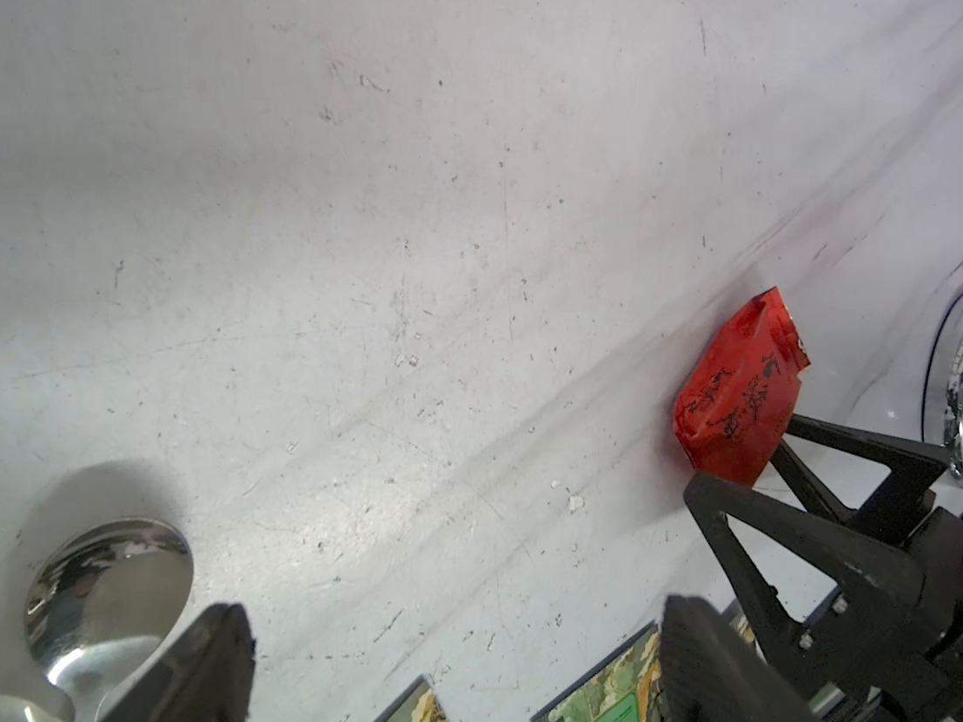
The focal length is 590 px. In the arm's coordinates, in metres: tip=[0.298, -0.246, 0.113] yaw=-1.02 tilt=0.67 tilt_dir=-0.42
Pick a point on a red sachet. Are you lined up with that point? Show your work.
Red sachet: at (733, 411)
Where the gripper would land, going straight down: (266, 444)
Gap right in the picture ~ 0.197 m
Gap up in the picture ~ -0.015 m (as if seen from straight overhead; perspective puts the point's pixel above the landing spot)
Picture right, in the arm's axes = (cos(yaw), sin(yaw)) = (cos(-1.02), sin(-1.02)) = (0.523, -0.852)
Picture up, in the arm's axes = (-sin(yaw), cos(yaw)) = (0.852, 0.523)
Move = gap right * picture right + gap up * picture up = 0.197 * (0.523, -0.852) + (-0.015) * (0.852, 0.523) = (0.090, -0.176) m
New position = tip + move = (0.298, -0.246) + (0.090, -0.176) = (0.388, -0.422) m
Distance to move = sqrt(0.090**2 + (-0.176)**2) = 0.198 m
Lined up (within 0.02 m)? 0.198 >= 0.02, so no
